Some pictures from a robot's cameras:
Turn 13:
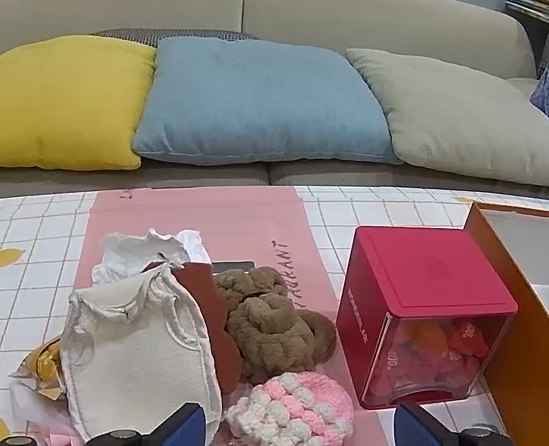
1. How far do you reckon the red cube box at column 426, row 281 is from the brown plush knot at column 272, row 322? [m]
I get 0.135 m.
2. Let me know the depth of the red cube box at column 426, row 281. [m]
Somewhere near 0.372 m.
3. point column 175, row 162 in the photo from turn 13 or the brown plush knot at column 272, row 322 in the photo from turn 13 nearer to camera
It looks like the brown plush knot at column 272, row 322 in the photo from turn 13 is nearer.
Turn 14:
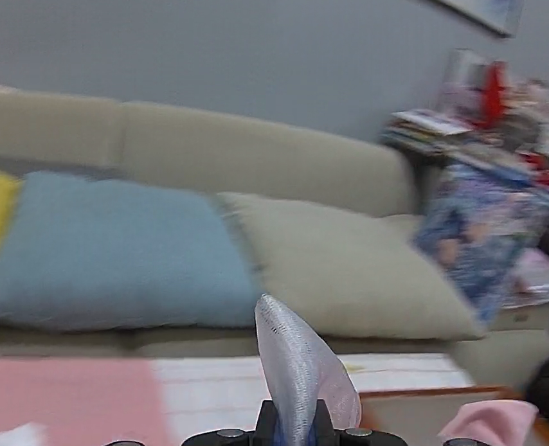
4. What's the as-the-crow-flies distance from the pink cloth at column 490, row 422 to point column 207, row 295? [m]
Looks like 0.507 m.
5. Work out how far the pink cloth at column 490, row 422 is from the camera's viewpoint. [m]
About 0.214 m.
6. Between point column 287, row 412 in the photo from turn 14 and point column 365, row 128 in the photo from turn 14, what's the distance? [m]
They're about 1.654 m apart.
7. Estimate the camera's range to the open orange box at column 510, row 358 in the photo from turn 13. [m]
About 0.392 m.
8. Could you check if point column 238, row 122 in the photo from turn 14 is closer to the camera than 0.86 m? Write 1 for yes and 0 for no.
0
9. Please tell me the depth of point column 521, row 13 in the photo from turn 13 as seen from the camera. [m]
Roughly 1.444 m.
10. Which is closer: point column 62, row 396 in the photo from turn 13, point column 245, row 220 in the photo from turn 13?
That would be point column 62, row 396 in the photo from turn 13.
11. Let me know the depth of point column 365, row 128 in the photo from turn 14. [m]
About 1.692 m from the camera.
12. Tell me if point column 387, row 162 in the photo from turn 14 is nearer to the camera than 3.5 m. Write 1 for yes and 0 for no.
1
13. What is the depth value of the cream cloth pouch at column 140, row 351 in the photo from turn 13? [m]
Maybe 0.355 m.
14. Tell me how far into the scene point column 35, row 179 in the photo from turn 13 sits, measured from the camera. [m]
Maybe 0.703 m.
